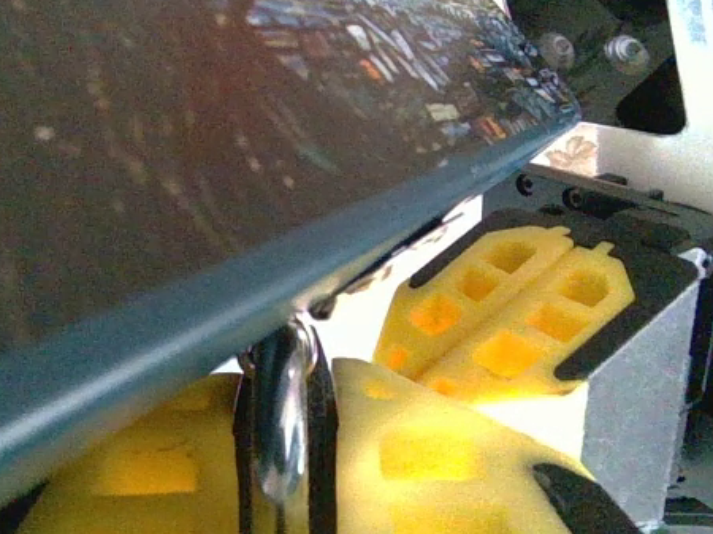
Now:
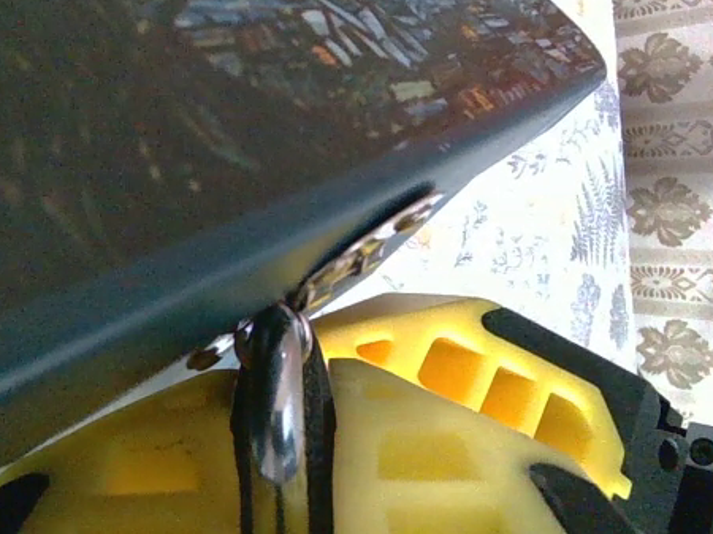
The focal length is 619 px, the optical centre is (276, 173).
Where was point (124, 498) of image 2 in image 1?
on the gripper
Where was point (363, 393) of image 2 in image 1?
moved
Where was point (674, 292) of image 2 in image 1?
hidden
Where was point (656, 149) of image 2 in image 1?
out of view
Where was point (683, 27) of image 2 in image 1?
out of view
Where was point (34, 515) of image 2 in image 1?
on the gripper
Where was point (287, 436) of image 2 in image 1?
moved
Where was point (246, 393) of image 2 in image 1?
on the gripper
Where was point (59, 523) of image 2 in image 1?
on the gripper
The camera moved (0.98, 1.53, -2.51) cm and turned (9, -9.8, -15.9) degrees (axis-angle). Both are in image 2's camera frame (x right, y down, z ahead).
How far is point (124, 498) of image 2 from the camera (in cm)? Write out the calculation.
Match in image 1: it moves with the camera, so can't triangulate
Depth by eye ≈ 6.0 cm
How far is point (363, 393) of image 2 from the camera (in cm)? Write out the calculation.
Match in image 1: it moved, so can't triangulate
Depth by eye ≈ 8.0 cm
